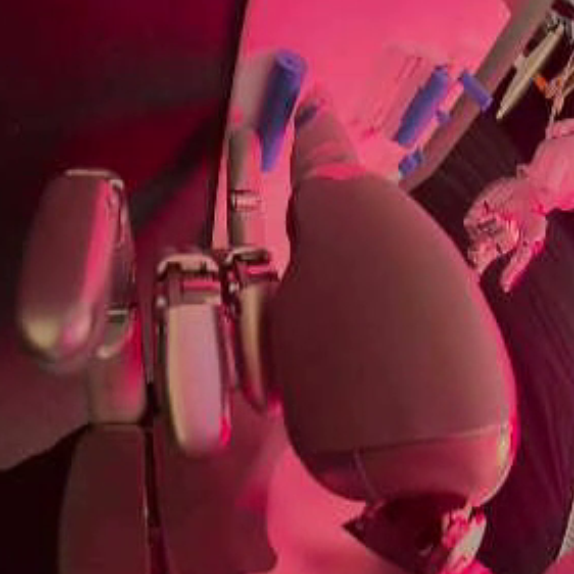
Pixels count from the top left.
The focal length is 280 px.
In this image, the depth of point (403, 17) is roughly 12cm.
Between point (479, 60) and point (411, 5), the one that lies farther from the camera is point (479, 60).
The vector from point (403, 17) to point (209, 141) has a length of 13cm.
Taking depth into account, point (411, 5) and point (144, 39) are 15cm apart.
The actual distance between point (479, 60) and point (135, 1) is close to 39cm.
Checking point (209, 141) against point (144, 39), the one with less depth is point (144, 39).
